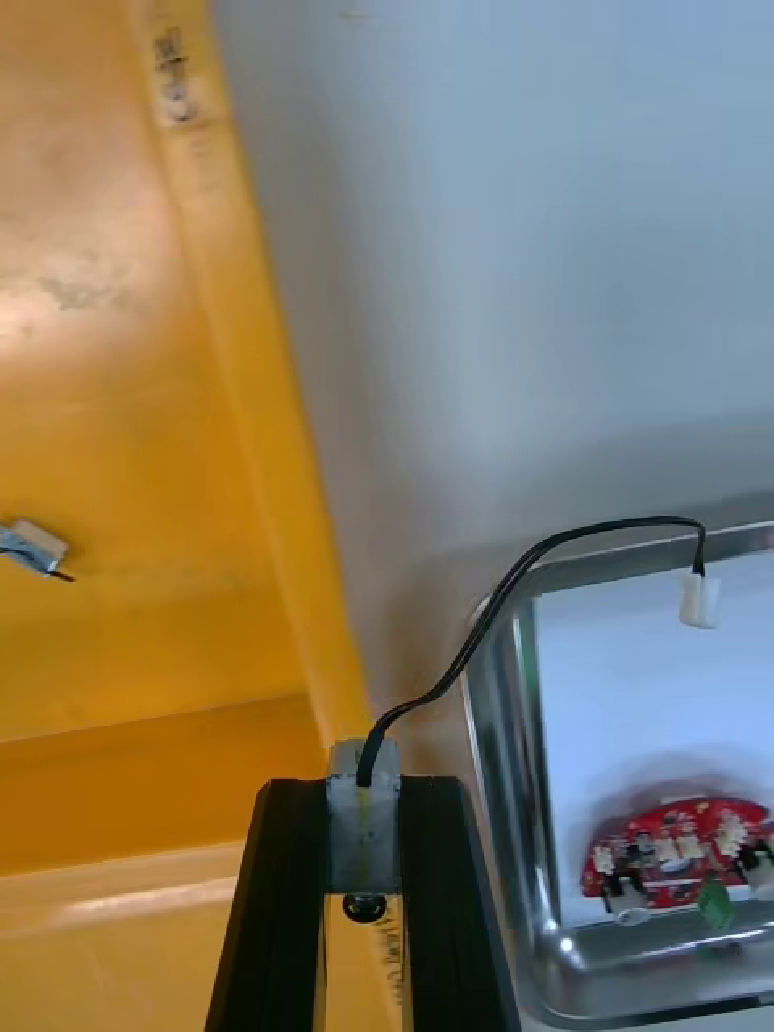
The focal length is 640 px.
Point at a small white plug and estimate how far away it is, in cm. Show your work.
Position in the image: (700, 600)
Opposite edges: (682, 599), (718, 602)
Size in the image = √((718 − 682)² + (602 − 599)²) = 36 px
Physical size ≈ 1.5 cm
Distance = focal length × physical size / size in the image = 640 × 1.5 / 36 = 26.7 cm
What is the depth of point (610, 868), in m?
0.282
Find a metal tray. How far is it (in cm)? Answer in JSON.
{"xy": [669, 965], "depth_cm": 31.0}
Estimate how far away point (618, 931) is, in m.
0.318
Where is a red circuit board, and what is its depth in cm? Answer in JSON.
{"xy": [673, 855], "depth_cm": 28.1}
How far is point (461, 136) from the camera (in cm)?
19.5
